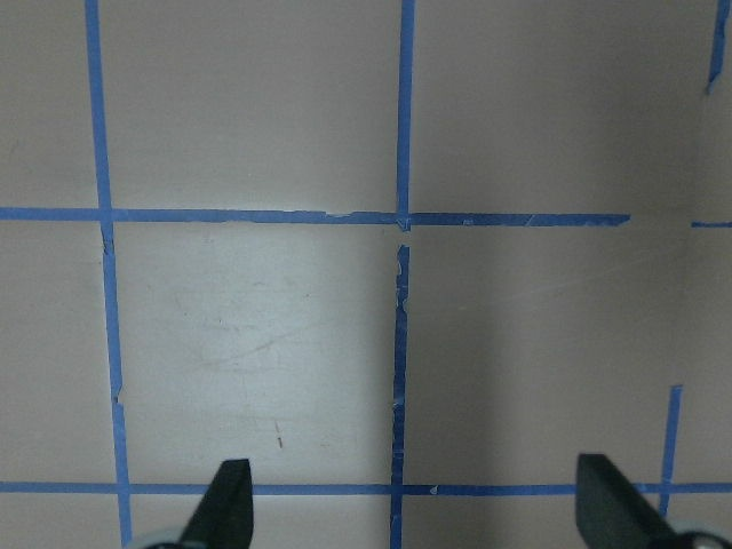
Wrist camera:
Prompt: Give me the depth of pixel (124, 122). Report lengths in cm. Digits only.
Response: 41.4

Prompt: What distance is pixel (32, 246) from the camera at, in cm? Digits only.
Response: 43.0

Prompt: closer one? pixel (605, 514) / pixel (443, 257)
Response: pixel (605, 514)

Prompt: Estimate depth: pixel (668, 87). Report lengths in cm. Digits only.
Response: 41.5

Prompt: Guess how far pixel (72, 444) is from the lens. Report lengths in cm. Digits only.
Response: 45.9

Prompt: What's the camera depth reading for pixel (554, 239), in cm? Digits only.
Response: 43.5

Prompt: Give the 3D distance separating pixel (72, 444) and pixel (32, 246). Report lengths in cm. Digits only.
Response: 17.4

